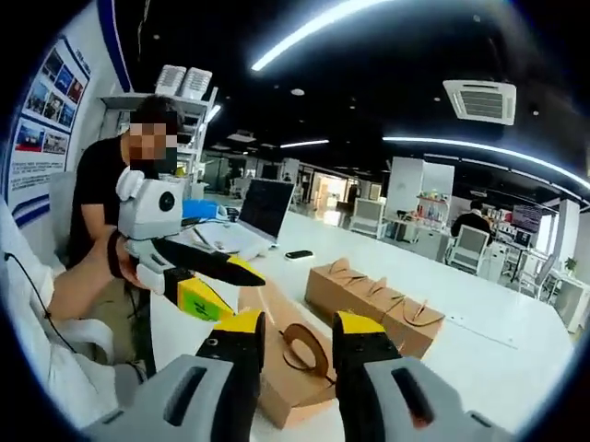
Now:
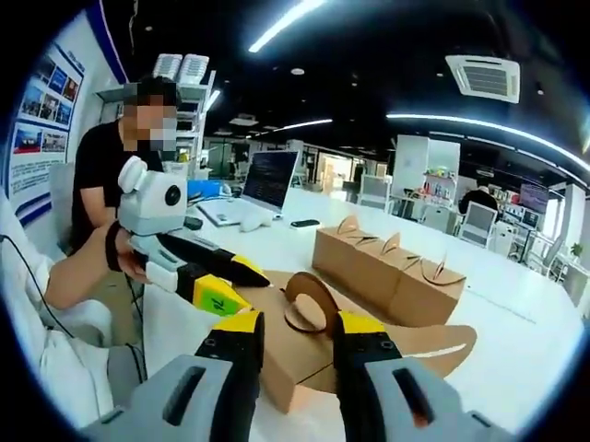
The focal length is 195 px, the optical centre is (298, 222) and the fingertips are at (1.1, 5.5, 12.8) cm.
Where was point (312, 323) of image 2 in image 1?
[305, 363]
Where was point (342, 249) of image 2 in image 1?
[332, 288]
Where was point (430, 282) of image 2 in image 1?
[410, 323]
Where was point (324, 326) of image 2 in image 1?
[314, 365]
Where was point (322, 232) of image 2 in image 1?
[315, 271]
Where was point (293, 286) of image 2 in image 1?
[290, 333]
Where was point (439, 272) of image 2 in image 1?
[419, 312]
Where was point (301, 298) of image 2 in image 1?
[297, 343]
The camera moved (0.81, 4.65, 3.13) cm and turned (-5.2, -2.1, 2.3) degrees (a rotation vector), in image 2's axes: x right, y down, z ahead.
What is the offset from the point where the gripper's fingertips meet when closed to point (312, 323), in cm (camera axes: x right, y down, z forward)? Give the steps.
Same point in image 1: (305, 363)
Lens distortion: too large to triangulate
Estimated depth ≈ 13.9 cm
Right of the camera ≈ 1.1 cm
Down from the camera ≈ 8.1 cm
From the fingertips = (right, down, depth) − fingertips = (1.1, 8.1, 13.9) − (1.1, 5.5, 12.8) = (0.0, 2.6, 1.1) cm
Between the fingers? no
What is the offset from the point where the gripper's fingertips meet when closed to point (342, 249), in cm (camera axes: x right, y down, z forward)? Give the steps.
Same point in image 1: (332, 288)
Lens distortion: too large to triangulate
Estimated depth ≈ 33.6 cm
Right of the camera ≈ 7.8 cm
Down from the camera ≈ 4.8 cm
From the fingertips = (right, down, depth) − fingertips = (7.8, 4.8, 33.6) − (1.1, 5.5, 12.8) = (6.7, -0.7, 20.8) cm
Between the fingers? no
